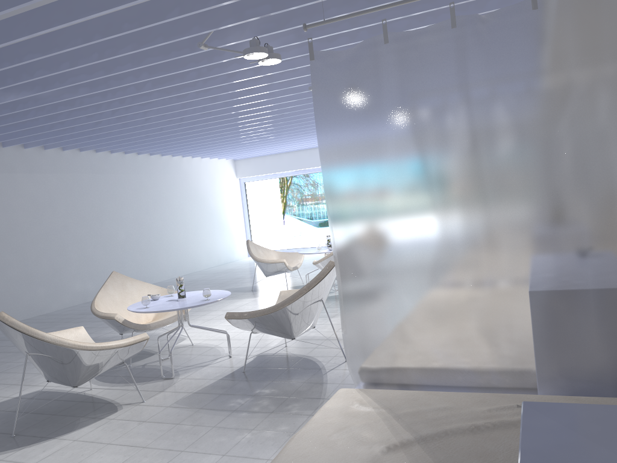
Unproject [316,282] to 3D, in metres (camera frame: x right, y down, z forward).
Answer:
(0.05, 0.36, 3.82)

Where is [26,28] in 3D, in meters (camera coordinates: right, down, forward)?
(-1.80, -1.29, 3.40)

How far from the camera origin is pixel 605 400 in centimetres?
186

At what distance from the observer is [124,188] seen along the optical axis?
9700 mm

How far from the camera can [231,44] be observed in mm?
4044

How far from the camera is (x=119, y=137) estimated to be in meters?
8.04

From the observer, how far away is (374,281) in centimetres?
235

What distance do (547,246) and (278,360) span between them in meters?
2.63

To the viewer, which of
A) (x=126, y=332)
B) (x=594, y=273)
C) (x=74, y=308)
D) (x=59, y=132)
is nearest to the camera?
(x=594, y=273)

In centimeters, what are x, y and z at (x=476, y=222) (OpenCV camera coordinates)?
(68, -4, 216)

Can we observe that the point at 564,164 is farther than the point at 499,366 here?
No

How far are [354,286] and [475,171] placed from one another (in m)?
0.72

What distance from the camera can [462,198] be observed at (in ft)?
7.07

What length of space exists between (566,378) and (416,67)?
1.36 m

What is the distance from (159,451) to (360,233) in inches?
62.4

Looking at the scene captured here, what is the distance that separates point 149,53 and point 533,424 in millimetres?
4143

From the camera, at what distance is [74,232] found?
8.58 m

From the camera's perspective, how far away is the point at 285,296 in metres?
4.57

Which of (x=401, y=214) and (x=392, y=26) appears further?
(x=392, y=26)

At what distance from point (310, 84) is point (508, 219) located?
431cm

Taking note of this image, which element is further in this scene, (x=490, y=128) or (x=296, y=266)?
(x=296, y=266)

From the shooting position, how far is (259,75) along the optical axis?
201 inches

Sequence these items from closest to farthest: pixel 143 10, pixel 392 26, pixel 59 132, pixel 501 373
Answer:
pixel 501 373 < pixel 143 10 < pixel 392 26 < pixel 59 132
